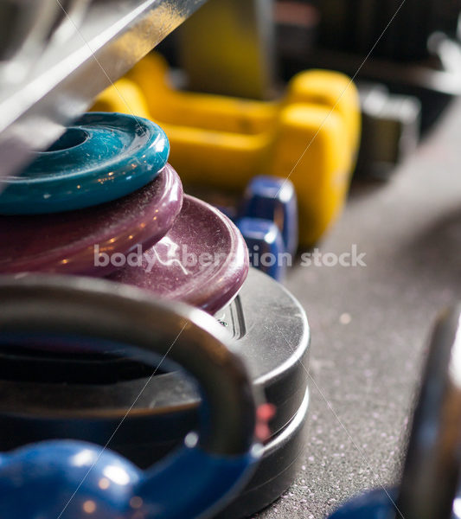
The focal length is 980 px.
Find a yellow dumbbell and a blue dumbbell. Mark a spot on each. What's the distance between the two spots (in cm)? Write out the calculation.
Yellow dumbbell: at (255, 135), depth: about 85.6 cm
Blue dumbbell: at (273, 206), depth: about 68.3 cm
Offset in the image plane: about 7.2 cm
Depth offset = 85.6 - 68.3 = 17.3 cm
Straight-line distance = sqrt(offset in the image plane^2 + depth offset^2) = sqrt(7.2^2 + 17.3^2) = 18.7 cm
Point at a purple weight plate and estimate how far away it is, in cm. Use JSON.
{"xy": [193, 260], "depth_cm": 49.4}
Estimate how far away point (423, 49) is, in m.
0.983
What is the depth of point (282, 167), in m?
0.758
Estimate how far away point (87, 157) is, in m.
0.474
